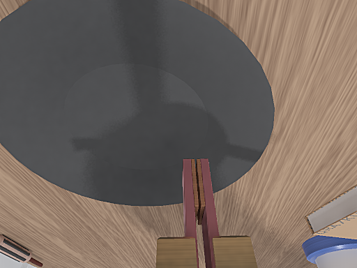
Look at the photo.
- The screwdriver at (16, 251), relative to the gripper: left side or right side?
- Left.
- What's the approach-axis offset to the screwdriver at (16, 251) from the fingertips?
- 25 mm.
